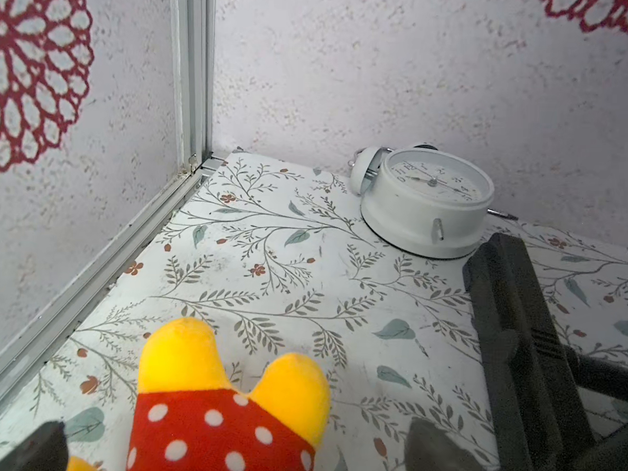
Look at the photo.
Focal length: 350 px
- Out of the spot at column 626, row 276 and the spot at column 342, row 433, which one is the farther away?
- The spot at column 626, row 276 is further away.
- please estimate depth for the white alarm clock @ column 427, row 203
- That's 0.343 meters.
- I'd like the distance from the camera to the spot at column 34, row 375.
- Roughly 0.203 meters from the viewpoint.
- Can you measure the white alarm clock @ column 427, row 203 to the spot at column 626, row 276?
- Roughly 0.188 meters.
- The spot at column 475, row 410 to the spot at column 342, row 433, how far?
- I'd say 0.093 meters.
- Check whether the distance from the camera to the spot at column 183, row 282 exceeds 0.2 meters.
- Yes
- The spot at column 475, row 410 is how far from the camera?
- Around 0.254 meters.
